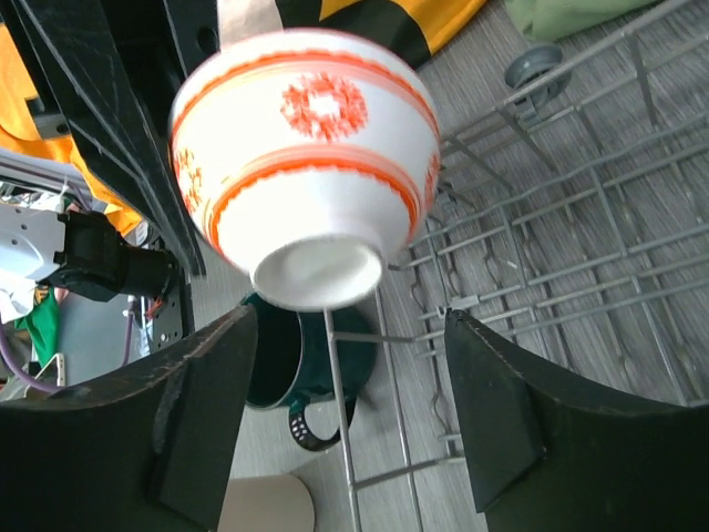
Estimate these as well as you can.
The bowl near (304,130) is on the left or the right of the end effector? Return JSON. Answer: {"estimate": "left"}
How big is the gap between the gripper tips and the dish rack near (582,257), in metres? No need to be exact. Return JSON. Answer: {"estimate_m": 0.18}
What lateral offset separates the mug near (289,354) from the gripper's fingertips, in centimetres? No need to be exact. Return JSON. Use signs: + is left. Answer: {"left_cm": 6}
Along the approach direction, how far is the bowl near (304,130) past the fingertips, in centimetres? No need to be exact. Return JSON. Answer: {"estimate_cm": 3}
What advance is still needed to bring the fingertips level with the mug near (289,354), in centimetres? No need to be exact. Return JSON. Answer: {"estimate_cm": 10}
